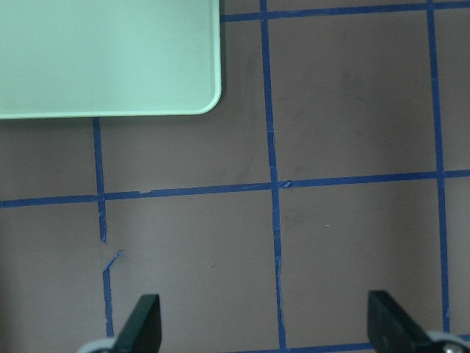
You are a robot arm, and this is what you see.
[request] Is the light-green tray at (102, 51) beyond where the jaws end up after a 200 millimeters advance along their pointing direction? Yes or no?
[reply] yes
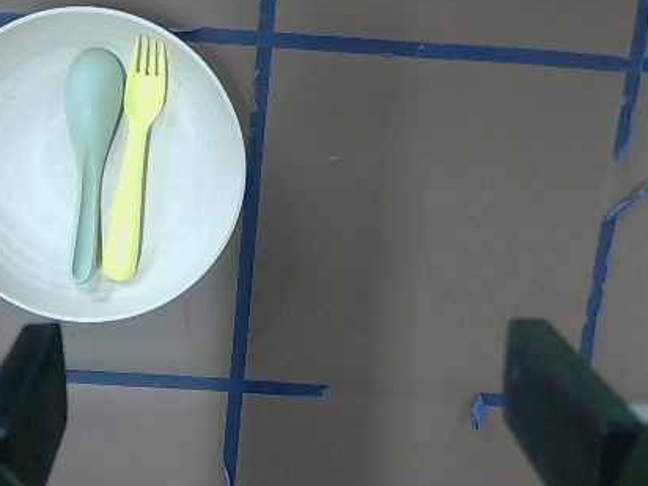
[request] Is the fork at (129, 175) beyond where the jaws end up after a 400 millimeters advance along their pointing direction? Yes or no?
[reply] no
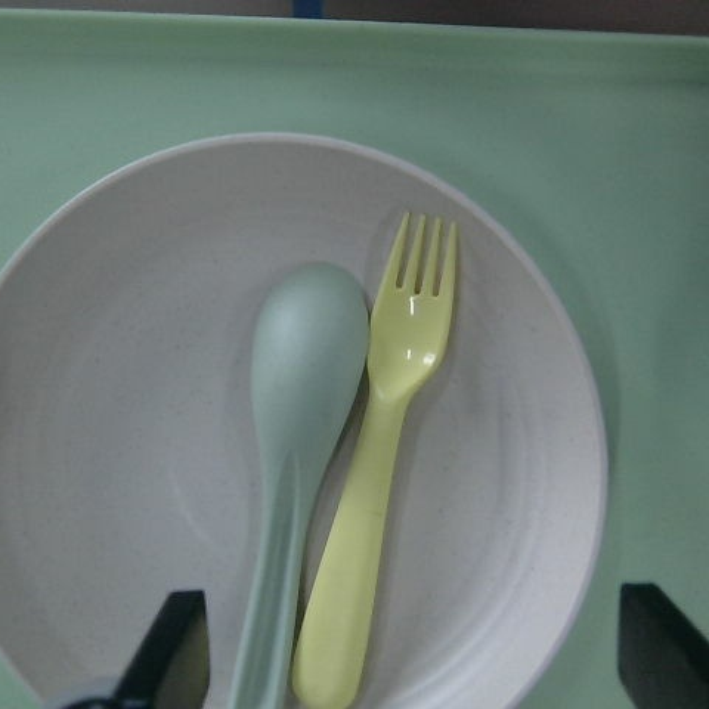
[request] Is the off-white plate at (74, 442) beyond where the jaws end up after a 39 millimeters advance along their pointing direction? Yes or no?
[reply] yes
